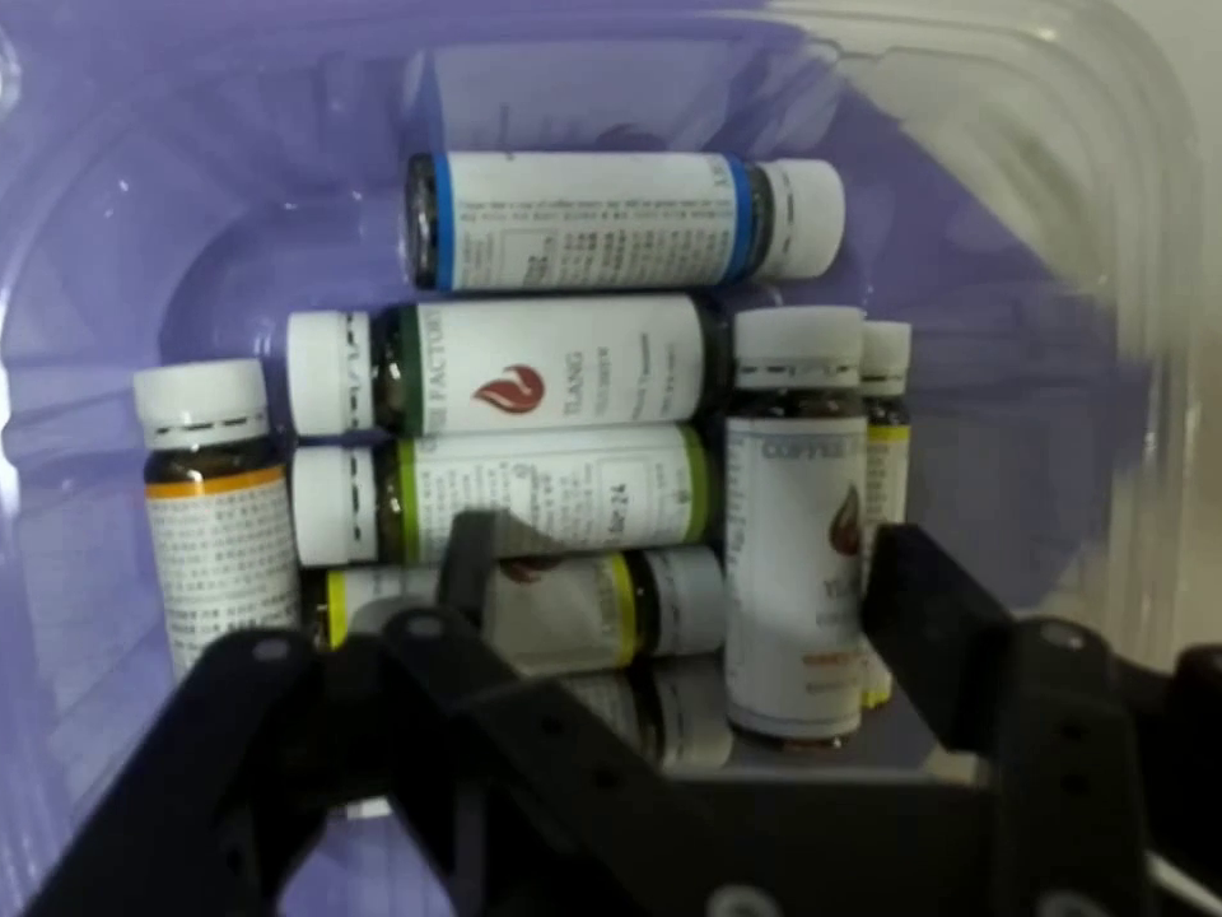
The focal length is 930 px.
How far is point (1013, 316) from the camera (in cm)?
20.7
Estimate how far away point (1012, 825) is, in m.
0.079
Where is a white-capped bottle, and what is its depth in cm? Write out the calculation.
Pixel: (796, 422)
Edges: (796, 307), (796, 741)
Apparent span = 741 - 307 = 434 px
Real span ≈ 7.9 cm
Depth = focal length × real span / apparent span = 930 × 7.9 / 434 = 16.9 cm
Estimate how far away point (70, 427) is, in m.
0.176
